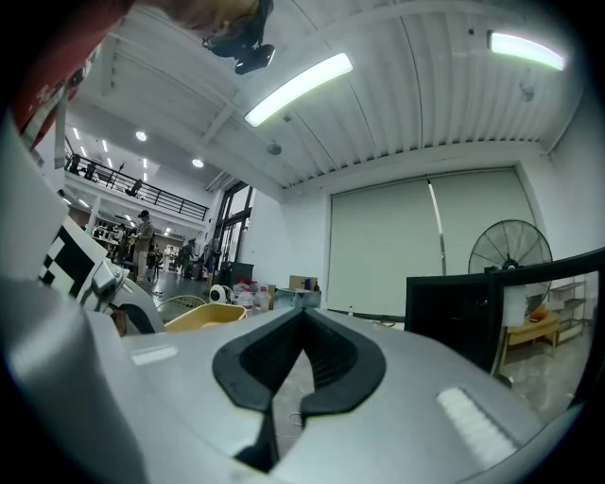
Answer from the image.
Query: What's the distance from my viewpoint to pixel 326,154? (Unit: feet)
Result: ~6.9 feet
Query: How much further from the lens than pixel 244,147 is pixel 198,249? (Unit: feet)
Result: ~13.5 feet
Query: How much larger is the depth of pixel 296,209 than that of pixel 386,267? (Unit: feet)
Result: ~3.3 feet
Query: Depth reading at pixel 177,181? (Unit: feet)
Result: ~17.6 feet
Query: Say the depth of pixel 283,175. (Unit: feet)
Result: ~8.9 feet
